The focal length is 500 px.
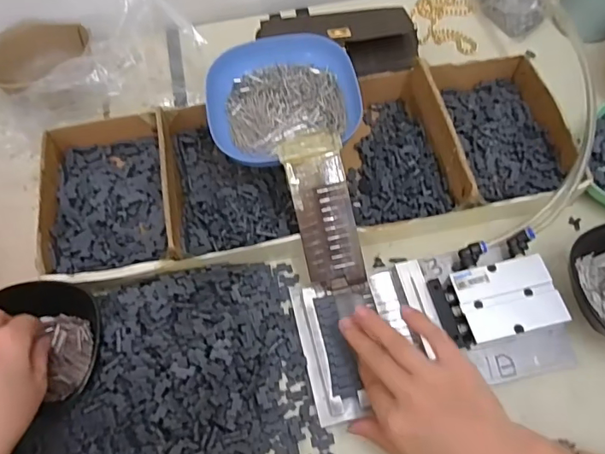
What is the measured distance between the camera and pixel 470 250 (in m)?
0.445

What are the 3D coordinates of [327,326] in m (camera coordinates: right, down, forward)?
(0.021, 0.085, 0.426)

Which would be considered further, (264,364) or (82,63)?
(82,63)

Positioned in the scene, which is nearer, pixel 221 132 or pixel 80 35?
pixel 221 132

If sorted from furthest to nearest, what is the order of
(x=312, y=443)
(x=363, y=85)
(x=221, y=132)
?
(x=363, y=85) → (x=221, y=132) → (x=312, y=443)

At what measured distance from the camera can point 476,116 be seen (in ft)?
1.746

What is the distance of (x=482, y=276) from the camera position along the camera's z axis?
1.401ft

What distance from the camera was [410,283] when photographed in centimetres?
43.1

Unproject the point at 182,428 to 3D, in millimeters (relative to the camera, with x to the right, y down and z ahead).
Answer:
(-94, 158, 391)

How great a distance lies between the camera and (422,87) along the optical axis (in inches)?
19.37

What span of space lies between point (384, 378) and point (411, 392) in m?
0.023

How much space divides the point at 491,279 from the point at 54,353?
0.376m

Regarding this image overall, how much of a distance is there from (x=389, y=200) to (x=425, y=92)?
11.2 centimetres

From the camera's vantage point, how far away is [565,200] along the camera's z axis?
0.431 metres

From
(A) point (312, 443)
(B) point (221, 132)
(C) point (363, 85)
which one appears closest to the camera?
(A) point (312, 443)

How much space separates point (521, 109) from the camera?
530 mm

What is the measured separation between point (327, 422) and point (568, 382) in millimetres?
205

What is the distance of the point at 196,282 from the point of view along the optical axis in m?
0.437

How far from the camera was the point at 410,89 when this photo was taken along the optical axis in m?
0.531

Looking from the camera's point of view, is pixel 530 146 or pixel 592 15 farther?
pixel 592 15

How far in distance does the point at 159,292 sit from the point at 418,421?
0.232 m

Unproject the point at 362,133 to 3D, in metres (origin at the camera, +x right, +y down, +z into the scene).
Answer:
(0.064, -0.100, 0.534)

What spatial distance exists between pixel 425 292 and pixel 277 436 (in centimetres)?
17.1
